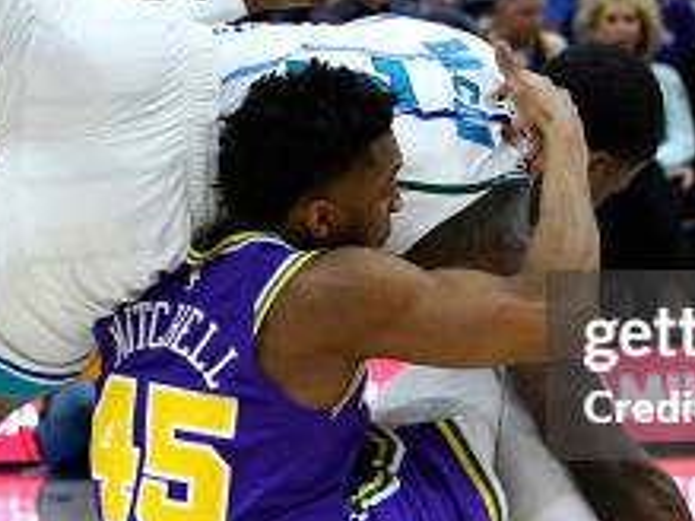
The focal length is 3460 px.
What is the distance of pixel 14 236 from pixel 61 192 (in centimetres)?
14

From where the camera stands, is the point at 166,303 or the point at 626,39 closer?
the point at 166,303

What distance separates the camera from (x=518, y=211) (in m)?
6.92

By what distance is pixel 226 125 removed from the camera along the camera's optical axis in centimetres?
656

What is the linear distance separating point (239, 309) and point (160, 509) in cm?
40

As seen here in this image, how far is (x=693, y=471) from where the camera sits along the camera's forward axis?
1375cm

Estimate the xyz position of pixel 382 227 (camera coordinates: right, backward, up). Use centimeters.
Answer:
(7, -647, 6)

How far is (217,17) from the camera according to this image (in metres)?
7.30

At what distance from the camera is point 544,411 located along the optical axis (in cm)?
668

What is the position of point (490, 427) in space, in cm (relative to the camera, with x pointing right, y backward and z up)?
(27, -663, -32)

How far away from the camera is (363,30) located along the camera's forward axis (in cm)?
707

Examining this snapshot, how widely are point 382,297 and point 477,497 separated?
602 mm

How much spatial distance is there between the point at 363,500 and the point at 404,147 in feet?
2.34

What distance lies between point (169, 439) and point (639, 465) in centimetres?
95

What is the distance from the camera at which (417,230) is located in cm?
679

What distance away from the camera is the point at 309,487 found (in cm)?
638

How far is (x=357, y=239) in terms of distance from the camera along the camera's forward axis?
6455 millimetres

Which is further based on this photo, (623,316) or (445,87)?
(623,316)

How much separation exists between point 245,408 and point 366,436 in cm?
39

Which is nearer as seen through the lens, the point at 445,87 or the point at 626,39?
the point at 445,87

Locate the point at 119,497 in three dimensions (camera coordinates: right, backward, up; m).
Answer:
(-0.43, -6.51, -0.44)
